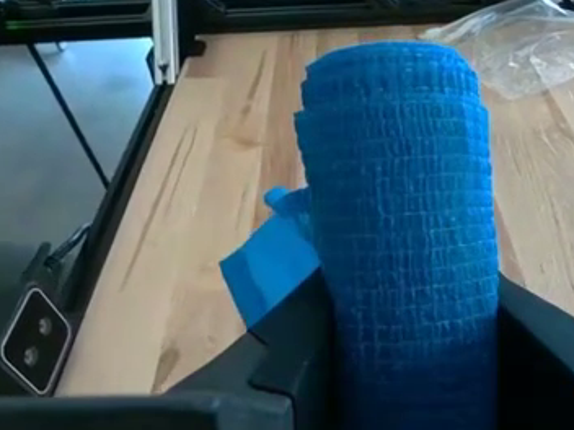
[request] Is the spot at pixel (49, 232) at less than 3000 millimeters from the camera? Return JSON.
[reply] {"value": true}
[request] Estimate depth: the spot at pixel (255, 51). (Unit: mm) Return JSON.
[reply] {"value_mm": 580}
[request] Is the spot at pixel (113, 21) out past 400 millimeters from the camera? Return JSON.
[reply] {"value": true}
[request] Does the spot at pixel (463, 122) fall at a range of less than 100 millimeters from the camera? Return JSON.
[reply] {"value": true}
